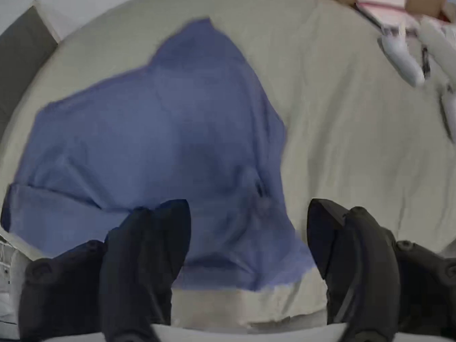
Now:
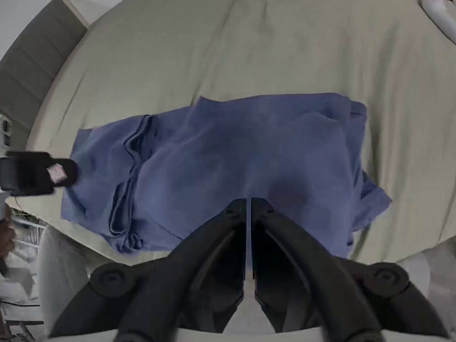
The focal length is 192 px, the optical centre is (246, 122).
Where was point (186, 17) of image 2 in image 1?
[149, 50]
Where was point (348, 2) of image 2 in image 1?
[305, 42]
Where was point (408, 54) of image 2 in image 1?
[358, 97]
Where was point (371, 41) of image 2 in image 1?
[322, 85]
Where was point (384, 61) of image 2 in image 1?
[332, 107]
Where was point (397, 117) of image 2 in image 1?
[339, 164]
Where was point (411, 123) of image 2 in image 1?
[353, 169]
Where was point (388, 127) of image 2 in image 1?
[328, 174]
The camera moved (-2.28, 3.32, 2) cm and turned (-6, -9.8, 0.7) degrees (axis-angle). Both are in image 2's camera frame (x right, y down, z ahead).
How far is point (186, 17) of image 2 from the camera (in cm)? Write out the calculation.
Same point in image 1: (149, 50)
Lens distortion: too large to triangulate
Depth by eye ≈ 38.5 cm
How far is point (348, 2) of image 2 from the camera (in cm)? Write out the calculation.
Same point in image 1: (305, 42)
Lens distortion: too large to triangulate
Depth by eye ≈ 28.1 cm
